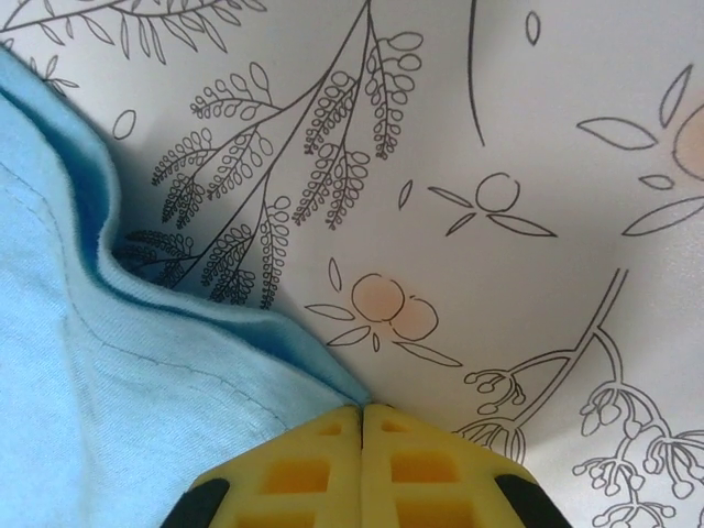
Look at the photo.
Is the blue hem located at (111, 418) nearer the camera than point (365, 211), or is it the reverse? Point (365, 211) is in front.
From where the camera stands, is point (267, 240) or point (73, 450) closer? The nearer one is point (267, 240).
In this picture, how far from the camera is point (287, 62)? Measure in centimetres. Close to 7.1 centimetres.
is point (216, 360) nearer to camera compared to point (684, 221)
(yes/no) No.
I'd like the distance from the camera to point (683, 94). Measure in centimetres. The camera is 5.7 centimetres from point (683, 94).
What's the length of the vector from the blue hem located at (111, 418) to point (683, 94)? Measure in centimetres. Close to 13.4 centimetres.
